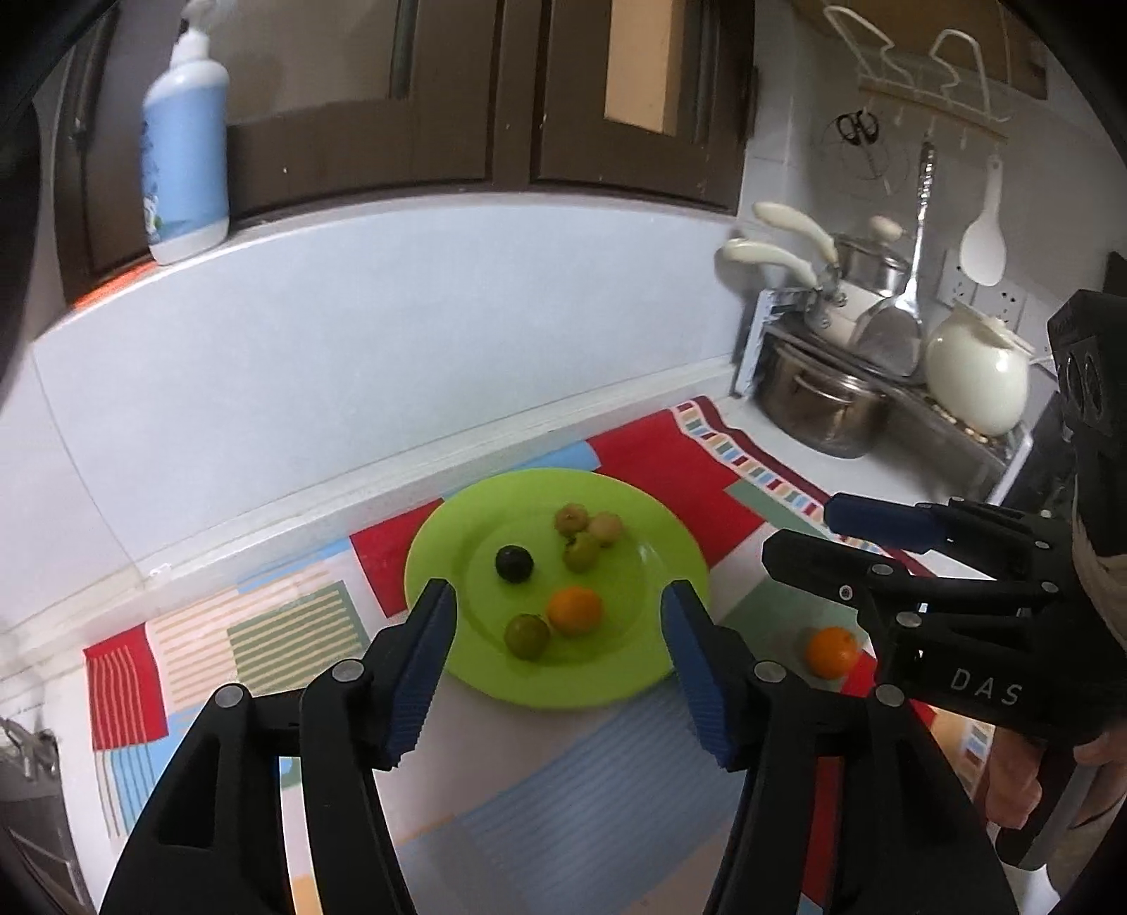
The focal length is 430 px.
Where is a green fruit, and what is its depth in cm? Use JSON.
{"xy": [526, 633], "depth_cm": 25.2}
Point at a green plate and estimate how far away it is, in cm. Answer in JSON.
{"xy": [608, 665], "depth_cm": 25.2}
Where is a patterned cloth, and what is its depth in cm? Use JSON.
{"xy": [514, 811], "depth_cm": 18.5}
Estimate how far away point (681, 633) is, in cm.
9.9
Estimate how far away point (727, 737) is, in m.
0.064
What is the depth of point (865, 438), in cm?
46.5
